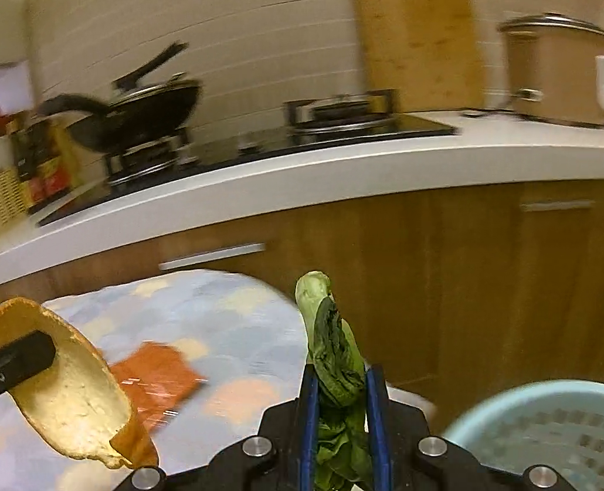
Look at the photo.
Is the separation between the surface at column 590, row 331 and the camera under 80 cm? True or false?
true
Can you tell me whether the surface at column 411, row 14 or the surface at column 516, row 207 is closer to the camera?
the surface at column 516, row 207
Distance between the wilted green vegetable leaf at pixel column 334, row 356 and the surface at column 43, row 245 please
around 53.4 cm
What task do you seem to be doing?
picking up or moving a leafy green vegetable
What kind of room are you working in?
a kitchen
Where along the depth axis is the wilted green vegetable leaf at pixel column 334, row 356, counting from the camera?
around 11.2 cm
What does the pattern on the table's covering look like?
It has rounded patches in pale blue, grey, yellow and peach.
